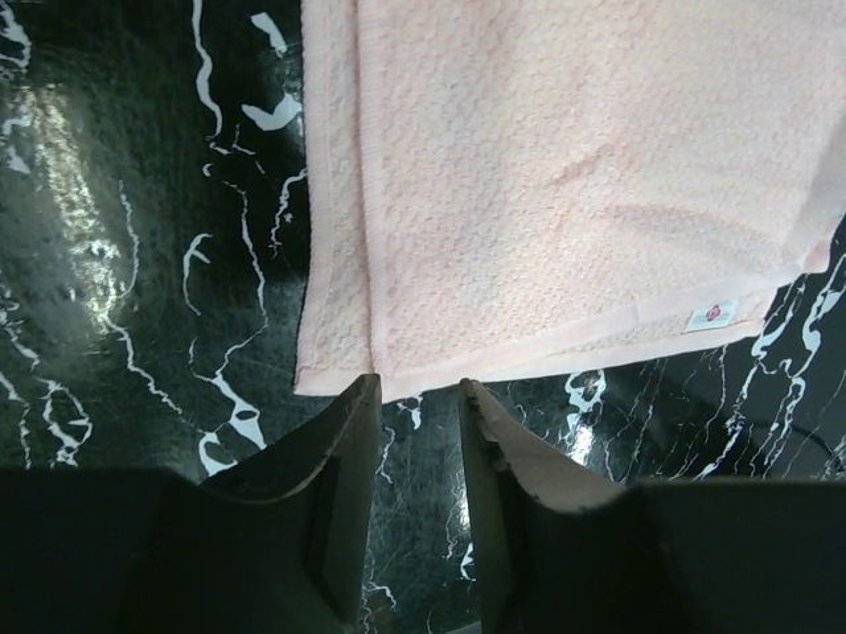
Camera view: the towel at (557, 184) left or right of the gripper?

right

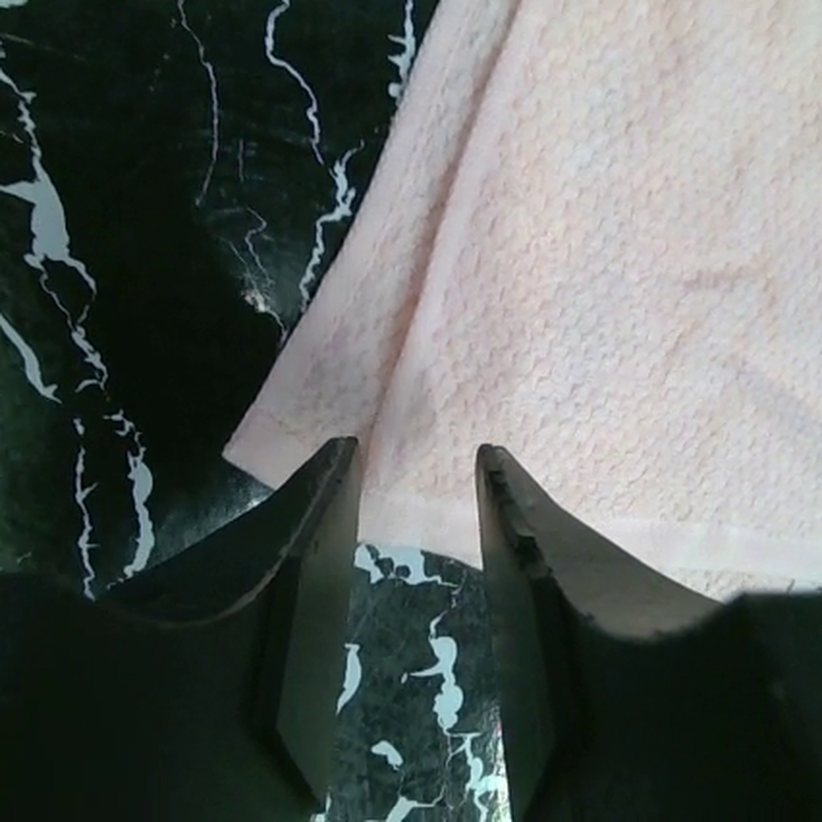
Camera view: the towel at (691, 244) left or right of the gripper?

right

